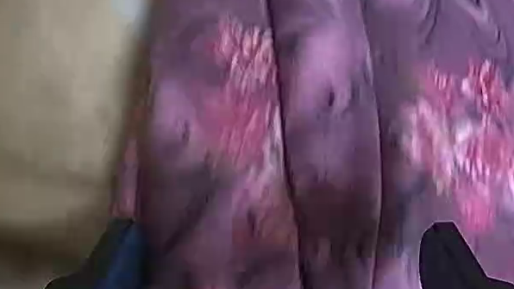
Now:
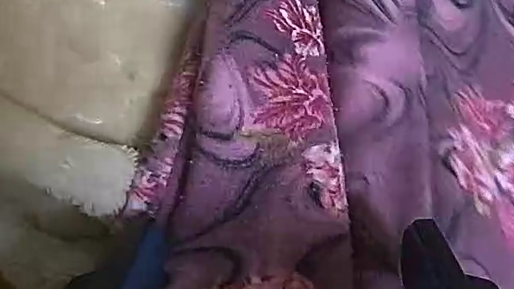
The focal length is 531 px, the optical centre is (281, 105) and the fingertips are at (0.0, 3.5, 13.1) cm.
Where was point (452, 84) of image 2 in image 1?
[404, 64]
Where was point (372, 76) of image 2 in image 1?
[316, 68]
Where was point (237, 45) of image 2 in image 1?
[186, 63]
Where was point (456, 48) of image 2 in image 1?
[405, 30]
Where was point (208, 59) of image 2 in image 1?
[156, 82]
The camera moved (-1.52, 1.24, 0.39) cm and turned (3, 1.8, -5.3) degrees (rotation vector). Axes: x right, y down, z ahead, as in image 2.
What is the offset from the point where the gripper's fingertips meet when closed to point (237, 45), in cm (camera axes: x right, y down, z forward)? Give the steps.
Same point in image 1: (186, 63)
Lens distortion: small
Corrected for the turn = (186, 63) rotated by (-3, -1.8, 5.3) degrees = (172, 81)
Disparity in x = 172 - 237 = -65 px
Pixels from centre = 172 - 281 = -109 px
Depth = (focal length × move right - pixels from centre × move ahead) / disparity = (531 × (-1.52) - (-109) × 0.39) / (-65) = (-807.12 - (-42.51)) / (-65) = -764.61 / (-65) = 11.8 cm
Right of the camera = (x - centre x) × depth / focal length = (237 - 281) × 11.8 / 531 = -1.0 cm
Down from the camera = (y - centre y) × depth / focal length = (45 - 105) × 11.8 / 531 = -1.3 cm
From the fingertips = (right, down, depth) - fingertips = (-1.0, -1.3, 11.8) - (0.0, 3.5, 13.1) = (-1.0, -4.8, -1.3) cm
Between the fingers? no
